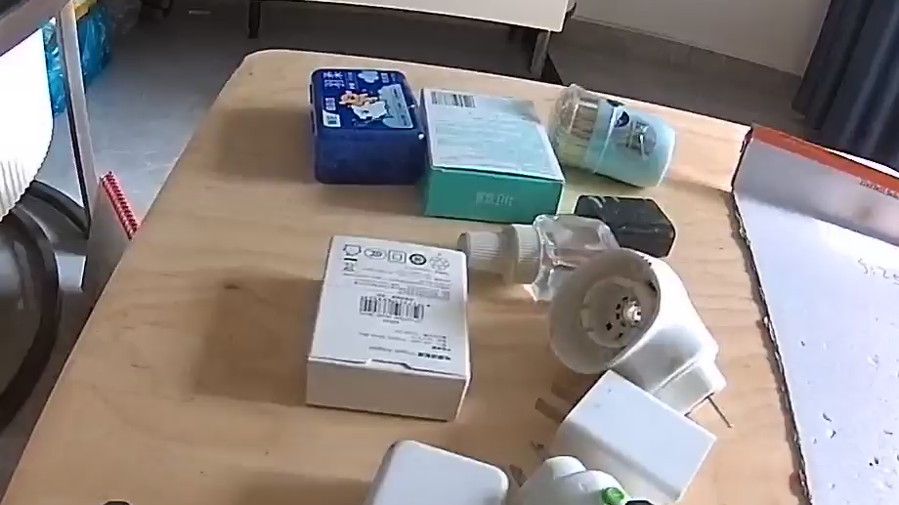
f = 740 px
the white power adapter box at 391,333 distance to camera - 10.4in
the white power adapter box at 391,333 measured width - 2.2in
lens-to-teal box at 493,166 distance - 14.0in
